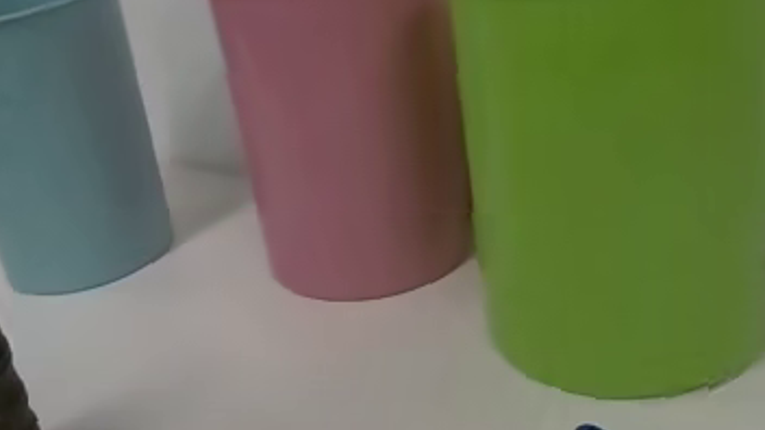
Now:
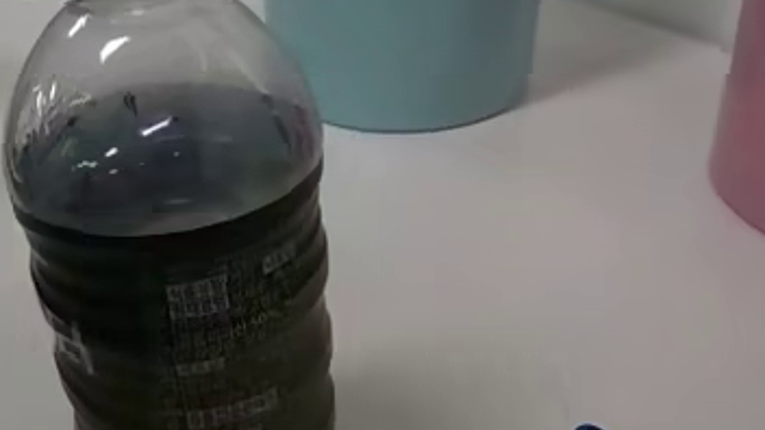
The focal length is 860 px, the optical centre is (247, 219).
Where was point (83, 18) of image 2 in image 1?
out of view
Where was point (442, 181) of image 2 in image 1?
[118, 308]
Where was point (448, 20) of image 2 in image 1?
[100, 211]
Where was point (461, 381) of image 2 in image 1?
[126, 411]
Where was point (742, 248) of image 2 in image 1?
[281, 301]
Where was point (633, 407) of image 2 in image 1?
[213, 396]
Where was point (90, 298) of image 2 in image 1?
out of view
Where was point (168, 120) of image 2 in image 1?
out of view
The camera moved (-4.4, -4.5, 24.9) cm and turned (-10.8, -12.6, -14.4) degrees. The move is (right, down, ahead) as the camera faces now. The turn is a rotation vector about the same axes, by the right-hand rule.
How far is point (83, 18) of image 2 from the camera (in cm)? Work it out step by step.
Same point in image 1: out of view, so can't triangulate
Depth ≈ 16.2 cm
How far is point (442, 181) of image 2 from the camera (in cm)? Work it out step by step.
Same point in image 1: (118, 308)
Lens distortion: small
Without the rotation = (118, 308) rotated by (10.8, 12.6, 14.4) degrees = (309, 135)
Disparity in x = 309 - 442 = -133 px
Pixels from centre = 309 - 247 = 62 px
Depth = (focal length × move right - pixels from centre × move ahead) / disparity = (860 × (-4.4) - 62 × 24.9) / (-133) = (-3784 - 1543.8) / (-133) = -5327.8 / (-133) = 40.1 cm
